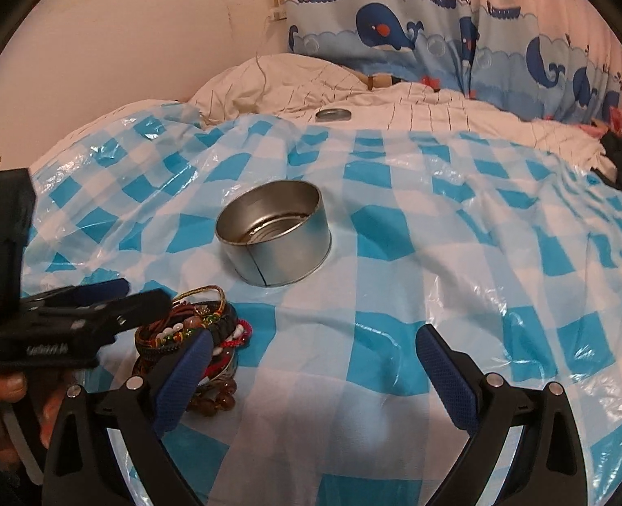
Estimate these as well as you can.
How far back from the lens is pixel (335, 434)? I need it in centimeters. Digits only. Answer: 11.0
Say the depth of pixel (454, 247). I need it in centimeters. Digits only. Answer: 16.3
From the camera, how far is pixel (423, 350)? I need it in centimeters. Digits only. Answer: 9.9
How far is pixel (127, 224) from me, looking through this camera? I need it in centimeters. Digits only. Answer: 29.8
